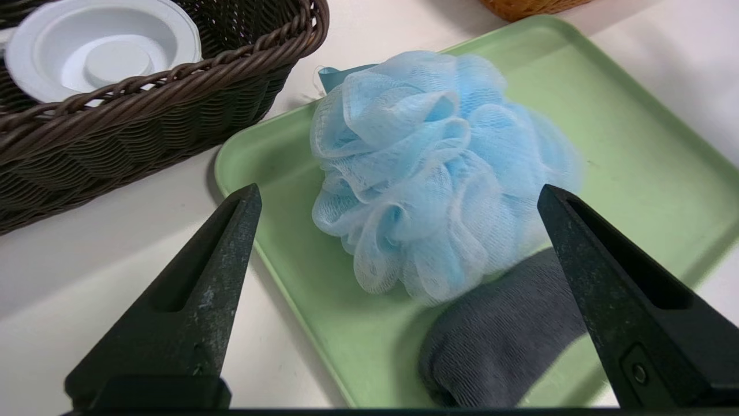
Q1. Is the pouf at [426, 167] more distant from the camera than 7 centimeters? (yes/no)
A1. yes

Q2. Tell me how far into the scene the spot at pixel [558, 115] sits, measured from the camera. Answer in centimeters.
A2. The spot at pixel [558, 115] sits about 32.9 centimeters away.

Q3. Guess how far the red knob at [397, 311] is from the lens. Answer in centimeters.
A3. No red knob in view, so I can't say.

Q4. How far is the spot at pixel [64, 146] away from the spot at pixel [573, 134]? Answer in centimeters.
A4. Roughly 35.0 centimeters in a straight line.

